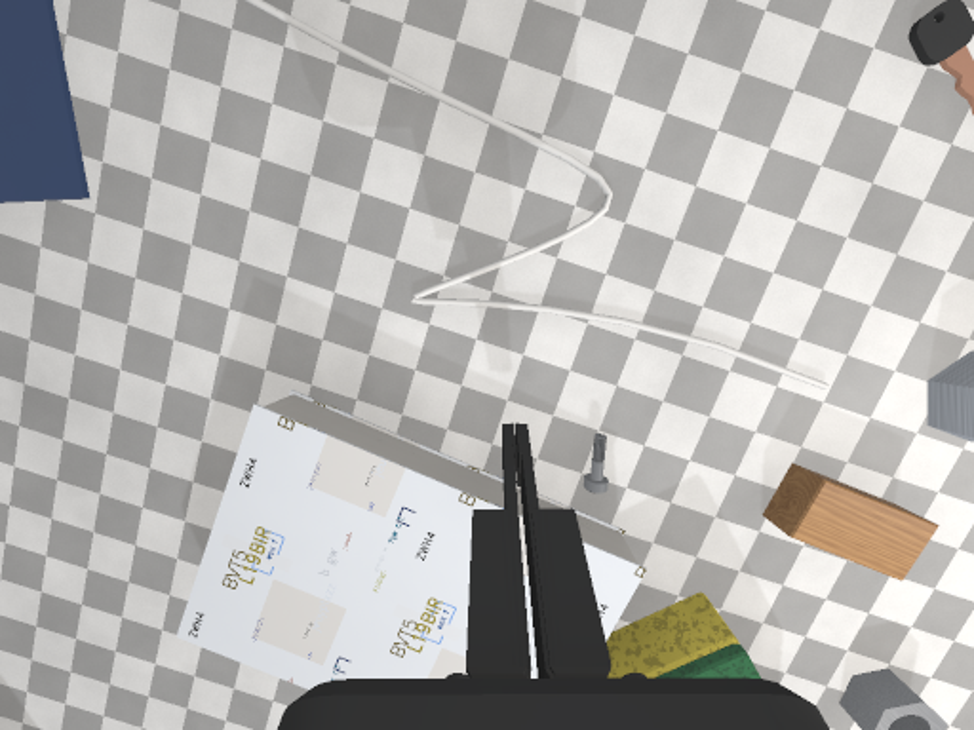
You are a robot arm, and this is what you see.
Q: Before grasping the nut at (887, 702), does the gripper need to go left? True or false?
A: false
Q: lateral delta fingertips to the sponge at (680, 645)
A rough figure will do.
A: 79mm to the right
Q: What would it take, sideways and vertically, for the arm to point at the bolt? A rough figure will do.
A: 40mm to the right; 22mm down
